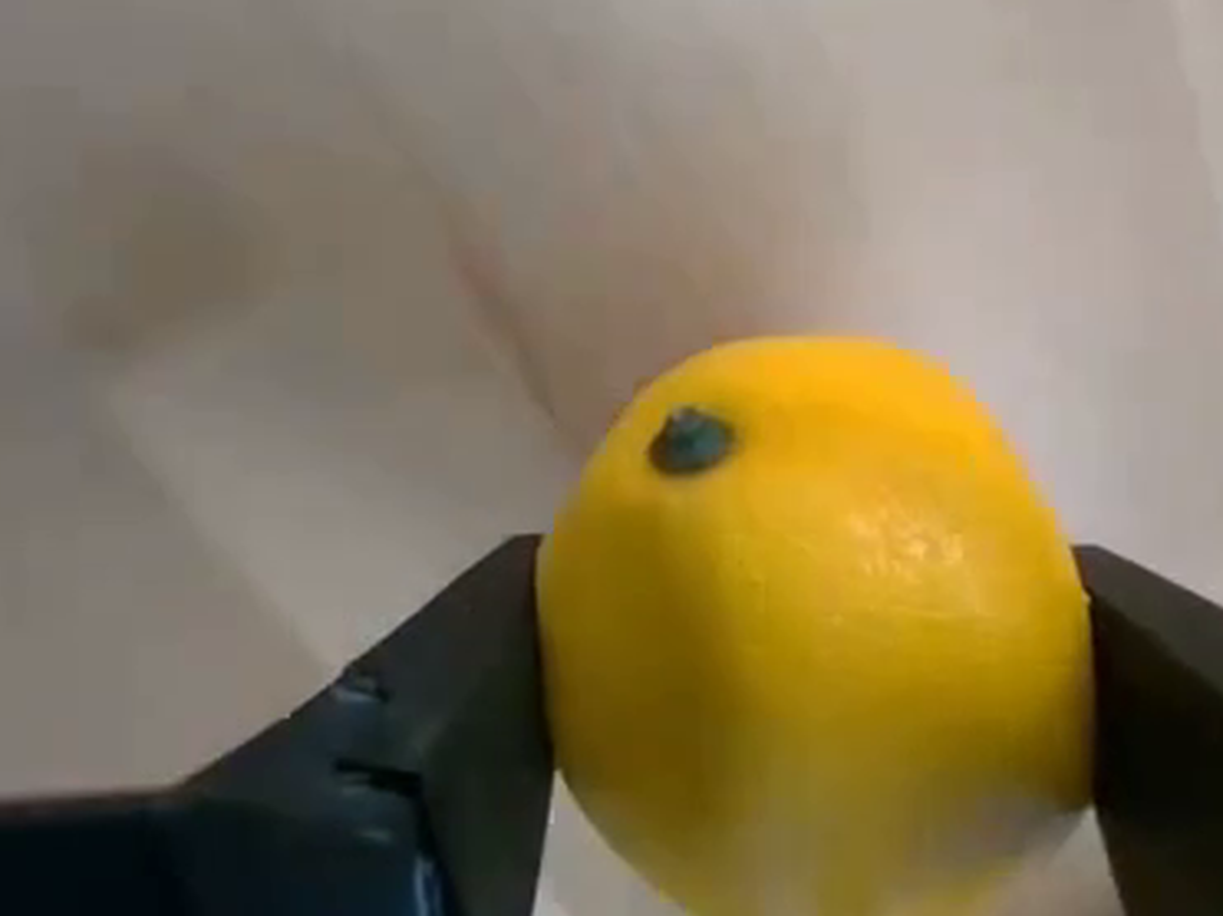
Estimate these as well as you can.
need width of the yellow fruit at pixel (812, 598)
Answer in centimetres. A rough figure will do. 5cm.
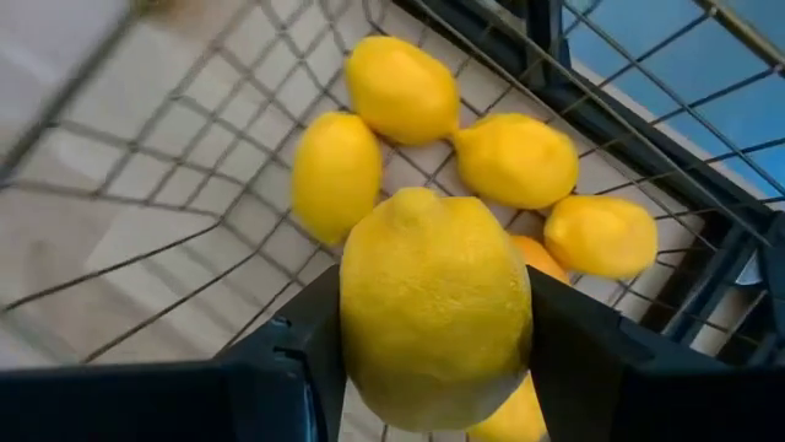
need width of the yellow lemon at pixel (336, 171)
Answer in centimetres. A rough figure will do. 5cm.
